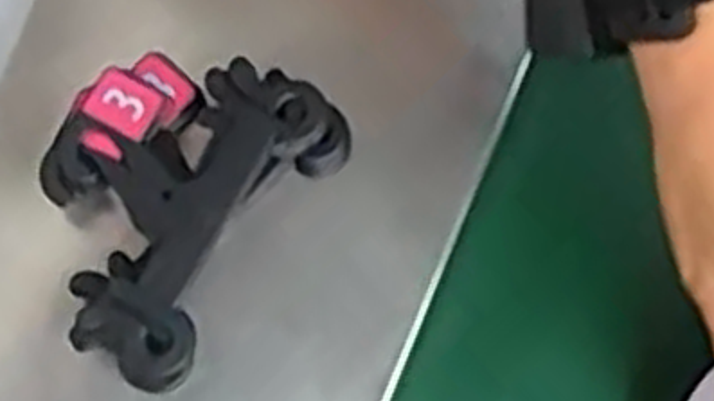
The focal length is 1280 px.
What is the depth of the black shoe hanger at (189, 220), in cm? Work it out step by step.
Opposite edges: (278, 68), (71, 346)
Real span ≈ 11.5 cm
Span in pixels = √((278 - 71)² + (346 - 68)²) = 347 px
Distance from the camera = focal length × real span / span in pixels = 1280 × 11.5 / 347 = 42.4 cm
